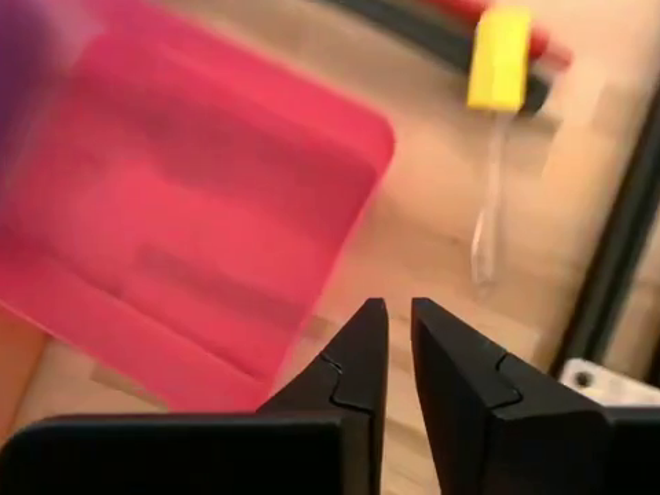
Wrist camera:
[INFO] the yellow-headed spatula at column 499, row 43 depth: 259 millimetres
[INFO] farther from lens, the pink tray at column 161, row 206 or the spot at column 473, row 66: The pink tray at column 161, row 206
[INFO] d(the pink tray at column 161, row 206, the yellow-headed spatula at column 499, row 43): 241 millimetres
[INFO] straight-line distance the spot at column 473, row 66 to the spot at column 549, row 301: 151 millimetres
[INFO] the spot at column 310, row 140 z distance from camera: 296 millimetres
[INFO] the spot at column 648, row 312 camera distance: 249 millimetres
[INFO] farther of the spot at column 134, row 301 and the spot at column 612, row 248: The spot at column 134, row 301
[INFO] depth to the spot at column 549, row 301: 265 millimetres
